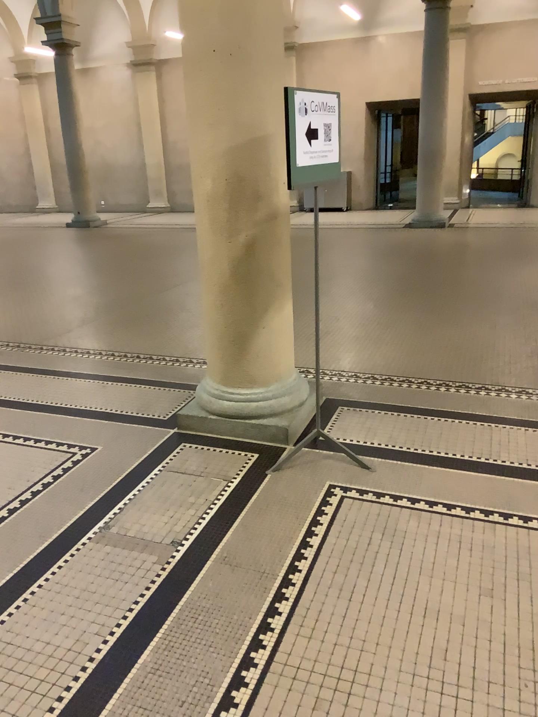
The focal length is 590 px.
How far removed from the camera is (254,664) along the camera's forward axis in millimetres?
1930

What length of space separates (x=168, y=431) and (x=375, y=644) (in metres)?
1.95

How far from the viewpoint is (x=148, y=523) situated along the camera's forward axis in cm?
268

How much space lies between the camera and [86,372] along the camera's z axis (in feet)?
15.0

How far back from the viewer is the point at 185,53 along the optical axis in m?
2.96

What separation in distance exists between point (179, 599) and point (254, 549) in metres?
0.40

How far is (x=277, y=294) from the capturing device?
3.38 meters

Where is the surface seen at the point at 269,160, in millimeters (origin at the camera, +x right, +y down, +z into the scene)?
(6, -1014, 3158)

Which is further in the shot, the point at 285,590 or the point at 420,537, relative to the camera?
the point at 420,537

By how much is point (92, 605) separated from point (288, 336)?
1.88 meters

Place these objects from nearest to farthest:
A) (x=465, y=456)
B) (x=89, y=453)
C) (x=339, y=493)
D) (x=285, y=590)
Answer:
(x=285, y=590)
(x=339, y=493)
(x=465, y=456)
(x=89, y=453)

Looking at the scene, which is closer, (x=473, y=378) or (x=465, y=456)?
(x=465, y=456)

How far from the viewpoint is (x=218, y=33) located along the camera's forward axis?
9.49ft

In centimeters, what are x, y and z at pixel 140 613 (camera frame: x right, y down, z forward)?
(-46, 95, 214)

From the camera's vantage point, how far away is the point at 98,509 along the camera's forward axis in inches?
111

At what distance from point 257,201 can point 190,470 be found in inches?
58.0

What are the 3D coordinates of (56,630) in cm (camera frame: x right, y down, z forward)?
(-74, 98, 208)

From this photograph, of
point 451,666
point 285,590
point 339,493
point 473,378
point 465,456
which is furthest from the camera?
point 473,378

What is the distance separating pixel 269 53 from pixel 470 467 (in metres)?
2.34

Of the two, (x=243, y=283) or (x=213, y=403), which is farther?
(x=213, y=403)

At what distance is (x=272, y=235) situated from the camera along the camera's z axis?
3.28 m

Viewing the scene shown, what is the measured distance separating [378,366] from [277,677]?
9.24ft

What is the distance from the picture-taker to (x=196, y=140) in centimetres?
312
